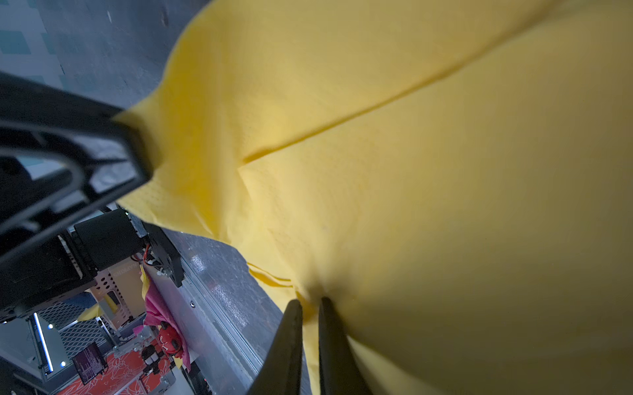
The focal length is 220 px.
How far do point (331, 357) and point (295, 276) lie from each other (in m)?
0.036

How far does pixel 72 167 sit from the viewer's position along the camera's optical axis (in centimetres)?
5.3

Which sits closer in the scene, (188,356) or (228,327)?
(228,327)

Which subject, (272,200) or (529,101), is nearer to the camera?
(529,101)

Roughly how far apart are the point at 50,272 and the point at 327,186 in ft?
1.036

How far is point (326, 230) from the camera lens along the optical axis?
0.074 metres

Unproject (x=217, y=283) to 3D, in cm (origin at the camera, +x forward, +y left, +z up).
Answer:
(19.6, 8.2, -7.9)

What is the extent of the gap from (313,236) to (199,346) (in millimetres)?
465

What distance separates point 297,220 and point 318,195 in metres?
0.017

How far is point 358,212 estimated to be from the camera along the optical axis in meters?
0.063

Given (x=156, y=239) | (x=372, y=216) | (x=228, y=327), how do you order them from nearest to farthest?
1. (x=372, y=216)
2. (x=228, y=327)
3. (x=156, y=239)

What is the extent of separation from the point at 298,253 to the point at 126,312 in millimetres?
776

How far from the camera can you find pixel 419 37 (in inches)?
1.65

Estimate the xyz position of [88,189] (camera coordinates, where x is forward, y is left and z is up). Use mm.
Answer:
(58, 58, 0)

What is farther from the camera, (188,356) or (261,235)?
(188,356)

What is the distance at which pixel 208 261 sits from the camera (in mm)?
189

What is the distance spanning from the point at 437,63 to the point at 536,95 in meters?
0.016

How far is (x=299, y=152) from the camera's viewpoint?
2.52 inches

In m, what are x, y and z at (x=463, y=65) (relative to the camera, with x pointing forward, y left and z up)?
(0.040, -0.028, 0.021)

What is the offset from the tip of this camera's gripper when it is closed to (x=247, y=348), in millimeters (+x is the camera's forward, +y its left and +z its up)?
(114, 59, -90)

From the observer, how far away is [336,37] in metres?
0.048

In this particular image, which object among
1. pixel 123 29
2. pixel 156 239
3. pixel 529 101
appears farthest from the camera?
pixel 156 239

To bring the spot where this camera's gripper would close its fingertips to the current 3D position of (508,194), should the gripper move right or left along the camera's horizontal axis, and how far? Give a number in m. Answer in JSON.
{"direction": "right", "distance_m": 0.038}

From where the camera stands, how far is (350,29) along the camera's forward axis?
46 millimetres

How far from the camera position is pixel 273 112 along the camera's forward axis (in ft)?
0.209

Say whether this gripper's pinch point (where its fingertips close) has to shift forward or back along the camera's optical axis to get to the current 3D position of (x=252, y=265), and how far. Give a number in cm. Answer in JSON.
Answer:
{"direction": "forward", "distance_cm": 3.1}

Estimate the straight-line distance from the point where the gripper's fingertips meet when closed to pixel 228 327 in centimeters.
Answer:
17.6
